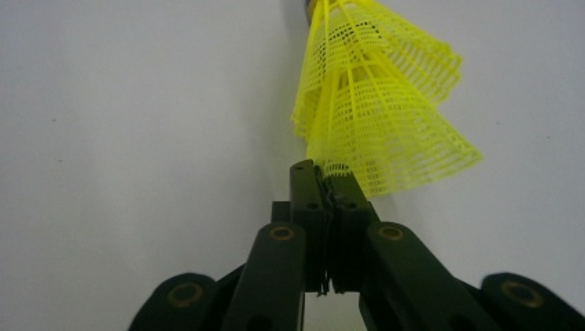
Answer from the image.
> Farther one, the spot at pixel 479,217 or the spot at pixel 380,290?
The spot at pixel 479,217
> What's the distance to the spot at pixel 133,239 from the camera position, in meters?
0.114m
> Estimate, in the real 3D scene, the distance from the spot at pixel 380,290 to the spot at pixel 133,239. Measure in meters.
0.094m
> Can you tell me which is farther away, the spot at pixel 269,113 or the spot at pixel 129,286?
The spot at pixel 269,113
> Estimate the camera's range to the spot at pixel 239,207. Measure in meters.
0.126m
